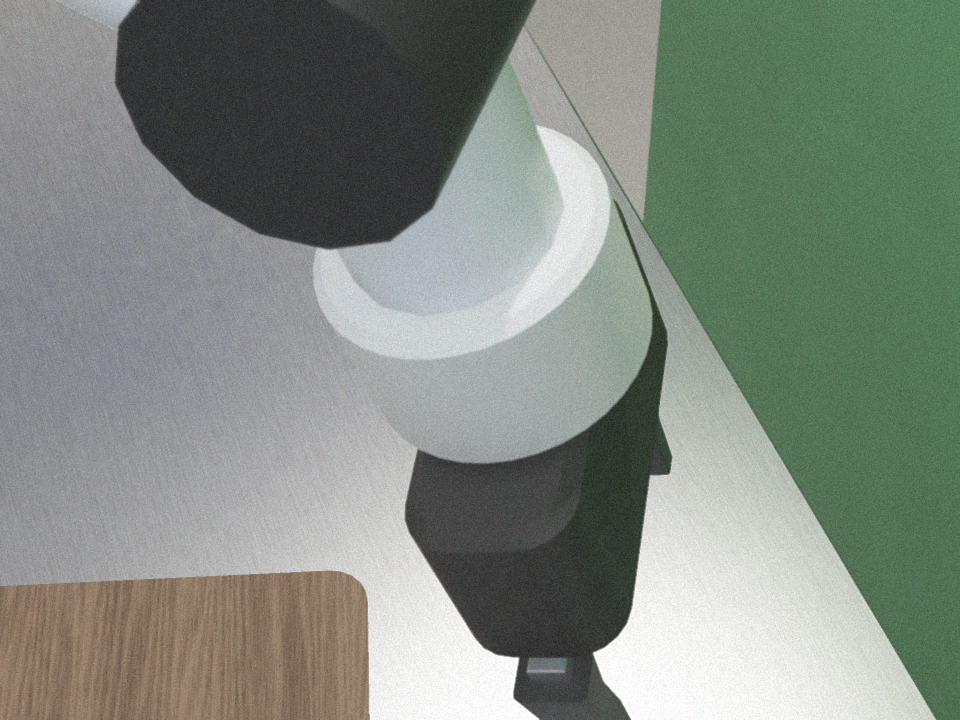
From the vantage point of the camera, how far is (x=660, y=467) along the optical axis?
0.579 m

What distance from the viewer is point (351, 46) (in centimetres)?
34.0

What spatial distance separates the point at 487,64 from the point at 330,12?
0.139ft

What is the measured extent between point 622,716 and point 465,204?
0.183 metres

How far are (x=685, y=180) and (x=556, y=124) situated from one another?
28.4 cm

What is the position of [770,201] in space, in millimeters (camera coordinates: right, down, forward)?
(156, -85, 1009)

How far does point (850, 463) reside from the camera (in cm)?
100.0

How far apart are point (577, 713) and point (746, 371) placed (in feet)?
2.118

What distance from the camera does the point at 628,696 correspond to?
65.9 cm

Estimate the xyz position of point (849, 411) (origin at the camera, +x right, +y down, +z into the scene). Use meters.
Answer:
(0.194, 0.027, 0.983)

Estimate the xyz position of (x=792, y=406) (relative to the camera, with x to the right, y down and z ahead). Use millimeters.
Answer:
(176, 26, 1058)

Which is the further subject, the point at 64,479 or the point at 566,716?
the point at 64,479

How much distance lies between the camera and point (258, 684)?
66.2 centimetres

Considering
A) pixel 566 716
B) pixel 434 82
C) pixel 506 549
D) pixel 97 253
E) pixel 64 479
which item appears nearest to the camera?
pixel 434 82

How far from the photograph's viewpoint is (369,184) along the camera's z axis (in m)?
0.365

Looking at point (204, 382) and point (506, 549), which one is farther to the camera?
point (204, 382)

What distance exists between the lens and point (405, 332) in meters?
0.419

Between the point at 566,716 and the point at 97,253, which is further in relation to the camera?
the point at 97,253

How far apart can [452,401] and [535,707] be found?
0.101 m

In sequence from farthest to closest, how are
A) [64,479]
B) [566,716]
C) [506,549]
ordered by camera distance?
1. [64,479]
2. [566,716]
3. [506,549]

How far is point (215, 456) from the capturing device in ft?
2.397

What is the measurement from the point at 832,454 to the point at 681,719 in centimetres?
39.4

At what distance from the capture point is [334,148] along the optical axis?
36.1cm
